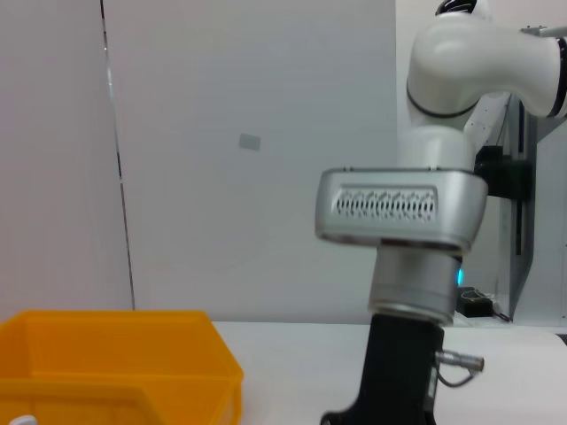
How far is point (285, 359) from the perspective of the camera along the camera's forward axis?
0.654 m

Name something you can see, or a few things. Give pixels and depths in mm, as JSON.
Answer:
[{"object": "trash can", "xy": [115, 364], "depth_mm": 502}]

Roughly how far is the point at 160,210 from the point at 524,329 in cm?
51.7

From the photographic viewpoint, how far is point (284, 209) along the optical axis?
0.753 m

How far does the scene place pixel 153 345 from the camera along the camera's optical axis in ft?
1.623

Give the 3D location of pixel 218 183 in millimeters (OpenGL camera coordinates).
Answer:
(-83, 44, -760)

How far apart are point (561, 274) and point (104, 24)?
168.3cm

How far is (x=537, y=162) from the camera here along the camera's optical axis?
70.23 inches

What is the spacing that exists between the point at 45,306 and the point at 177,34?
0.387m

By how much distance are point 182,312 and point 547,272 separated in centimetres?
168.9

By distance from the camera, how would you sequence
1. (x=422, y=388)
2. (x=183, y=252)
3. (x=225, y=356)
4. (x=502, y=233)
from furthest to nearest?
(x=502, y=233) → (x=183, y=252) → (x=225, y=356) → (x=422, y=388)

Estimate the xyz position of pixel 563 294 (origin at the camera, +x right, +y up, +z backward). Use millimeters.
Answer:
(973, -270, -1851)

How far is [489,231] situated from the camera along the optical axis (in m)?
2.349

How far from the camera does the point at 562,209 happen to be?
5.896 feet

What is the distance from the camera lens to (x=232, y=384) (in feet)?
1.557

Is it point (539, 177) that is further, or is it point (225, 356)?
point (539, 177)

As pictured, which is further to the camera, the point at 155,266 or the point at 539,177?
the point at 539,177

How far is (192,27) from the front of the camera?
72.6 centimetres
